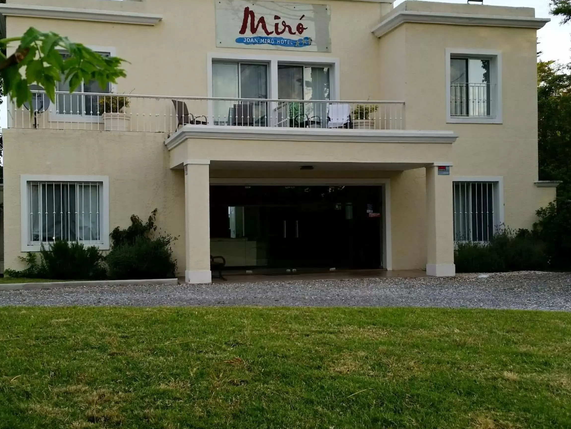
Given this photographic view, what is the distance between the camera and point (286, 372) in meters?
5.71

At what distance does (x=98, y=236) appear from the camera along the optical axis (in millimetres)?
16117

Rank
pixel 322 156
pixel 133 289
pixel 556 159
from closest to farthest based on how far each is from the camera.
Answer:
pixel 133 289 → pixel 322 156 → pixel 556 159

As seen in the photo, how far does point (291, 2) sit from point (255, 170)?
4356 mm

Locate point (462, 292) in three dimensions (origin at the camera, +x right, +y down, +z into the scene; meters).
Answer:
(2.90, 1.28, 12.06)

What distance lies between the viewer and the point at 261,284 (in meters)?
13.7

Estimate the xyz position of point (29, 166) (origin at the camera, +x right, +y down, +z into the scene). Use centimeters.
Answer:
(-537, -100, 1552)

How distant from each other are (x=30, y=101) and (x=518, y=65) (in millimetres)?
17831

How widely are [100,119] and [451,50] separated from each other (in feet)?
28.2

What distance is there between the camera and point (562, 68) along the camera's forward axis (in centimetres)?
2614

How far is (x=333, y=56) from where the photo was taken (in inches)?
734

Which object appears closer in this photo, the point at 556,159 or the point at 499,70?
the point at 499,70

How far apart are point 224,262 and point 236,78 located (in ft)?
15.0

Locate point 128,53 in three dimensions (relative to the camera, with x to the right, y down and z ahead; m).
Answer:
(-3.68, -3.75, 17.29)

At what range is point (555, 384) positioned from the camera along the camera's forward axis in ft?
18.3

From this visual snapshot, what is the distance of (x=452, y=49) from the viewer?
18.2 metres

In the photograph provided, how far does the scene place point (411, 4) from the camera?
1785cm

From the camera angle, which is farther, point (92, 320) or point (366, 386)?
point (92, 320)

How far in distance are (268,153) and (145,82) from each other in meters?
4.36

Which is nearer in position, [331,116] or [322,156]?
[322,156]

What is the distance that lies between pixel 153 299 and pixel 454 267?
764 centimetres

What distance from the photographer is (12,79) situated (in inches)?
93.8

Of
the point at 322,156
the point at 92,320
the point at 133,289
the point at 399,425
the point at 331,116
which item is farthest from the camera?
the point at 331,116
